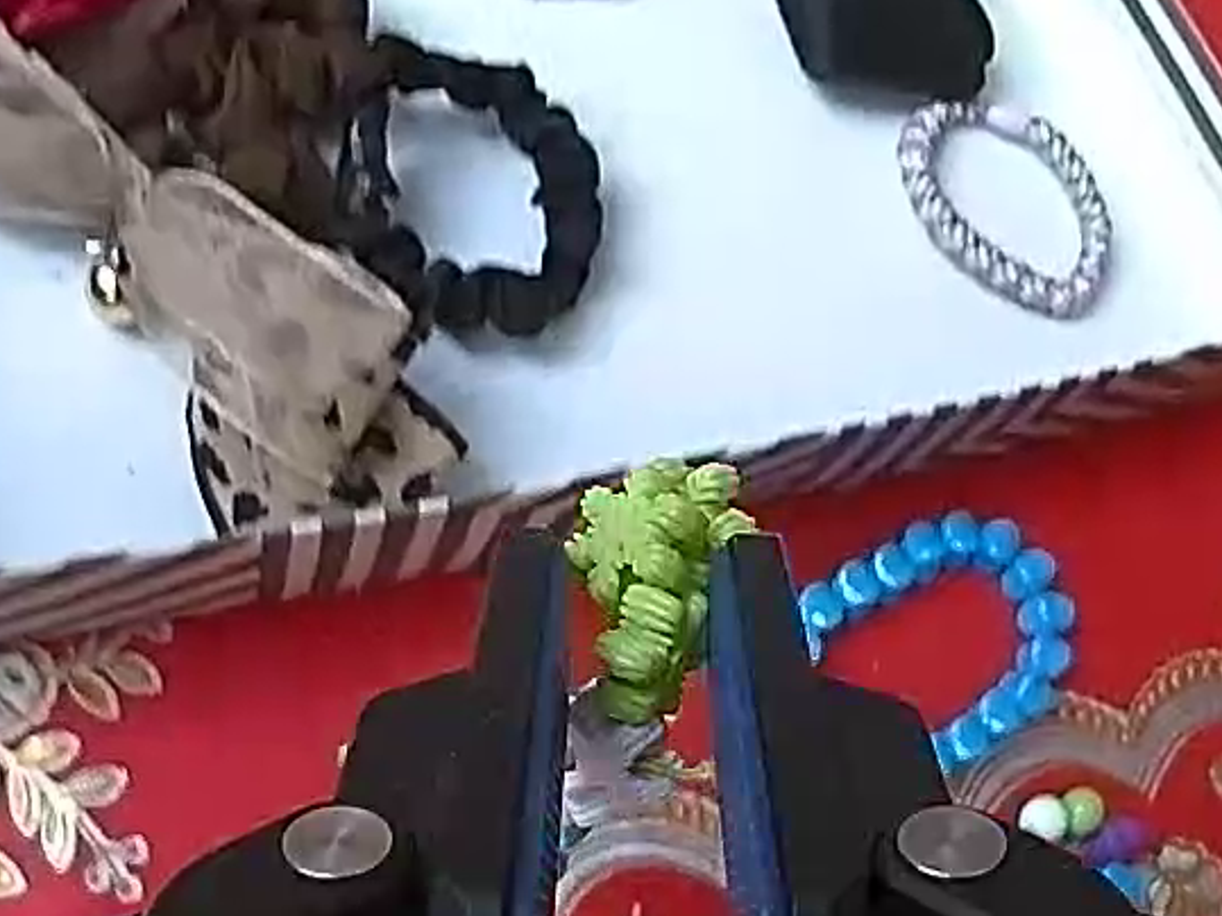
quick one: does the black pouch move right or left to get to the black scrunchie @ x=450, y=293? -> Left
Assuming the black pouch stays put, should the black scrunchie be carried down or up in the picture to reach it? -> Up
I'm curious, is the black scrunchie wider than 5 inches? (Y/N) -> N
